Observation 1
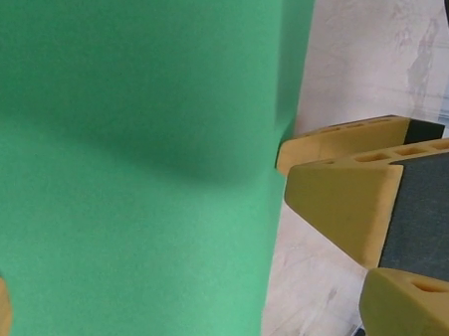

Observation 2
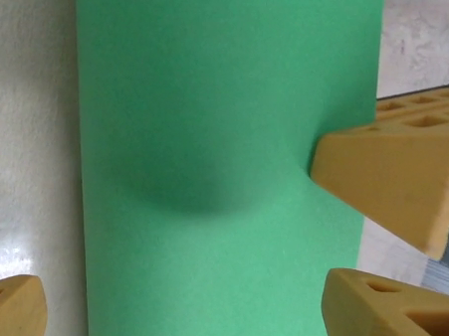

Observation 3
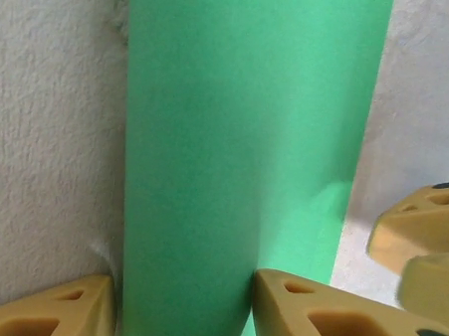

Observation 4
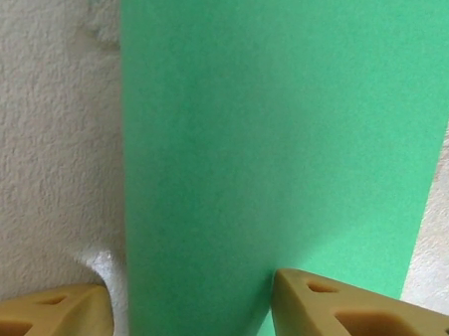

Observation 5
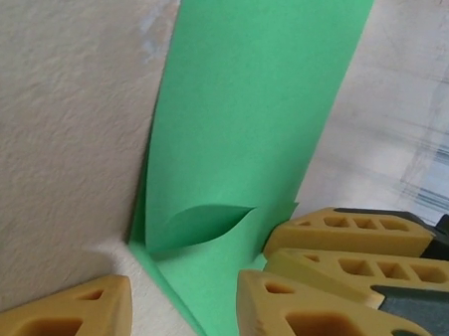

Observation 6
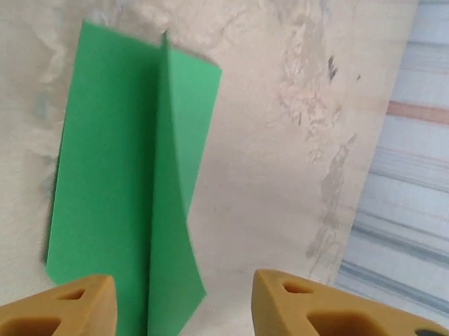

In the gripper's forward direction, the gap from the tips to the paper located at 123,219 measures 8.5 cm.
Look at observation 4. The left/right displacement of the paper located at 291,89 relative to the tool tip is 2.1 cm to the right.
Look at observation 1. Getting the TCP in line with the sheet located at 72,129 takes 2.7 cm to the left and 3.3 cm up.
